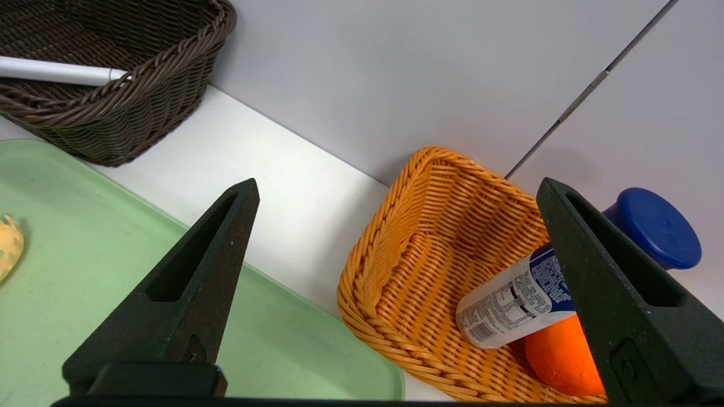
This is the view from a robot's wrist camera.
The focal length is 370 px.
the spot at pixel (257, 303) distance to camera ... 0.293 m
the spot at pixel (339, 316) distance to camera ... 0.309 m
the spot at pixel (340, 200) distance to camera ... 0.385 m
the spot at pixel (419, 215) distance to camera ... 0.360 m
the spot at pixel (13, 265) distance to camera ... 0.250 m
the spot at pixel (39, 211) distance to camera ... 0.283 m
